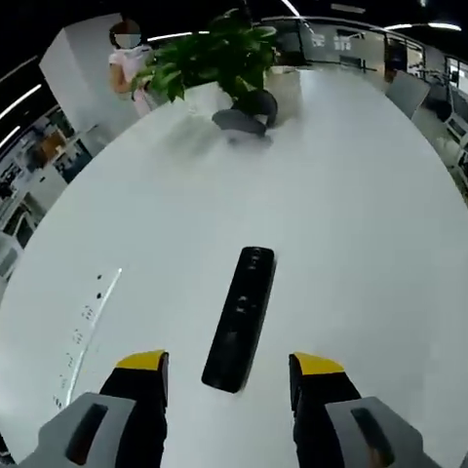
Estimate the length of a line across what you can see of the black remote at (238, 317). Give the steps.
Real span: about 4.2 cm
Opposite edges: (221, 312), (261, 324)
Apparent span = sqrt((261 - 221)^2 + (324 - 312)^2) = 42 px
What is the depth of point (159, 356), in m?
0.087
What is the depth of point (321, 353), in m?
0.165
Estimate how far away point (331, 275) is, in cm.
20.4
